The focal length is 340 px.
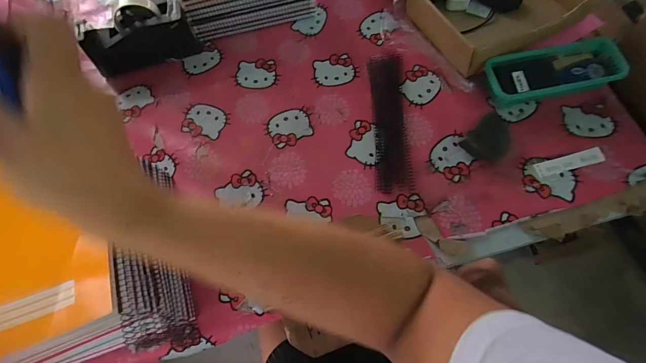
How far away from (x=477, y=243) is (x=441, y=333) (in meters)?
0.336

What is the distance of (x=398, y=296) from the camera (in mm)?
244

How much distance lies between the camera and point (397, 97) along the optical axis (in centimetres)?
62.7

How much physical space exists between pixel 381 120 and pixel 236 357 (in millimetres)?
902

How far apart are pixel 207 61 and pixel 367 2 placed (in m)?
0.347

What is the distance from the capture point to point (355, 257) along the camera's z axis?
24.6cm

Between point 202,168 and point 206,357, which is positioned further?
point 206,357

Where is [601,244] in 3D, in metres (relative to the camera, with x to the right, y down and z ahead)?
(0.698, 0.158, 0.863)

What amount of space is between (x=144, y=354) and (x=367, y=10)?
71.9cm

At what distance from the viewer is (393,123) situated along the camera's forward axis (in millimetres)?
606

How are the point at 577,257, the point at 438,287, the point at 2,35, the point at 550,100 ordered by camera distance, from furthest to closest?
1. the point at 577,257
2. the point at 550,100
3. the point at 438,287
4. the point at 2,35

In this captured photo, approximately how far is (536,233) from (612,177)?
159 millimetres

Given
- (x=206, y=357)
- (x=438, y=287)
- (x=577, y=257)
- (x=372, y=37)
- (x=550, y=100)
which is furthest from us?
(x=206, y=357)

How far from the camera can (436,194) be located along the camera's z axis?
1.821 feet

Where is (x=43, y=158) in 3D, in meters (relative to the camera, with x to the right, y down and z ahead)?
(-0.144, -0.012, 0.178)

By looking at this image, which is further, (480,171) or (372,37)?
(372,37)

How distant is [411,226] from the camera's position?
54.0cm

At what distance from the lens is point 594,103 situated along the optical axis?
0.577 meters

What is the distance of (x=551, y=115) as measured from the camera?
585 millimetres

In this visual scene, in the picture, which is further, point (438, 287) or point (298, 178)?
point (298, 178)

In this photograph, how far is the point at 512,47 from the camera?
0.565 m

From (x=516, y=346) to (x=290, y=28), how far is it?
680mm

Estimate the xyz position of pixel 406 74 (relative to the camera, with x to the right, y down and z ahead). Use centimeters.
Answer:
(15.6, -20.0, 64.2)
